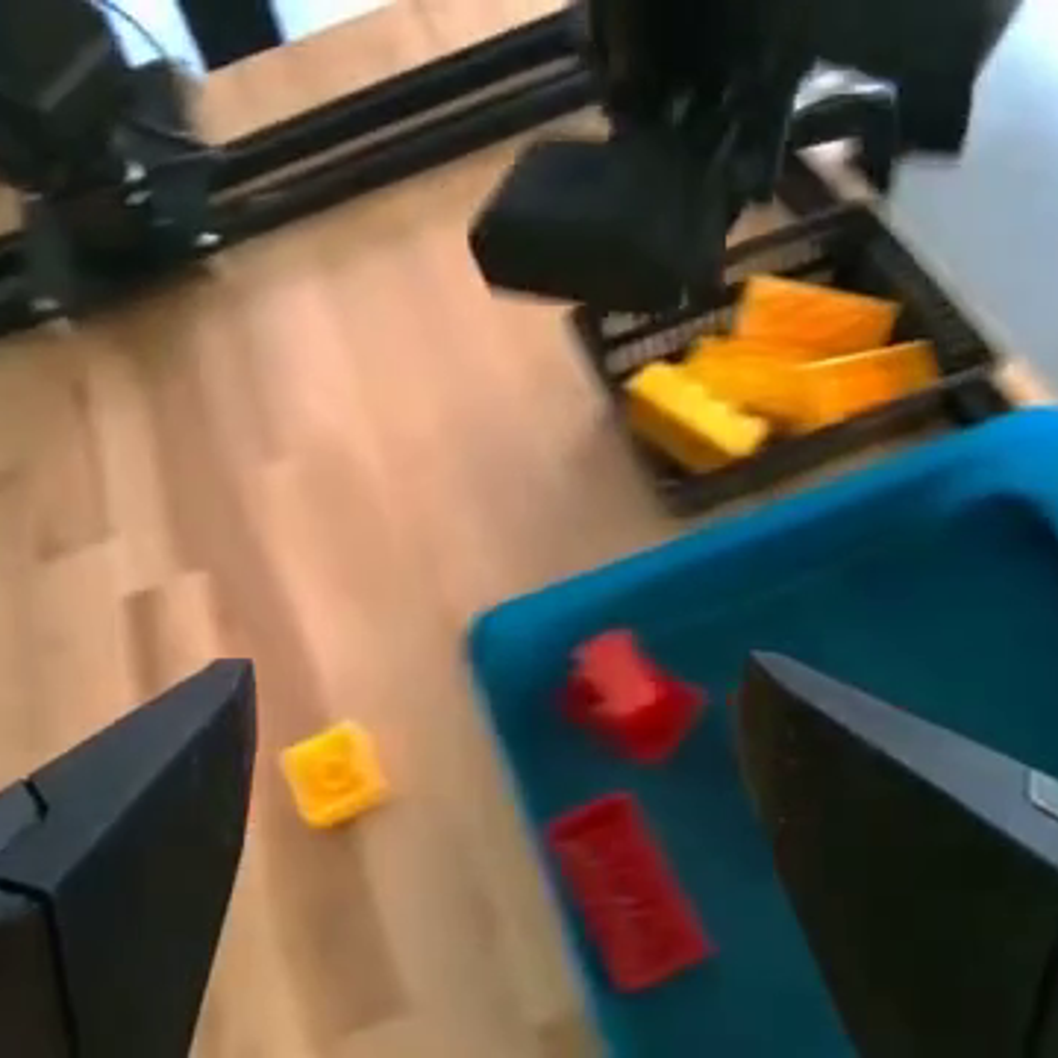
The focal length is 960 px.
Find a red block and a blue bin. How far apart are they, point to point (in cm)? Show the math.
Red block: at (621, 883), depth ≈ 36.2 cm
Blue bin: at (980, 577), depth ≈ 40.9 cm
Offset across the image ≈ 20.1 cm
Depth offset = 40.9 − 36.2 = 4.7 cm
Distance = √(offset across the image² + depth offset²) = √(20.1² + 4.7²) = 20.6 cm
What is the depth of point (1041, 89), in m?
1.69
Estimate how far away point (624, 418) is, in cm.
43.5
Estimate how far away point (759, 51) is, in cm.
25.6
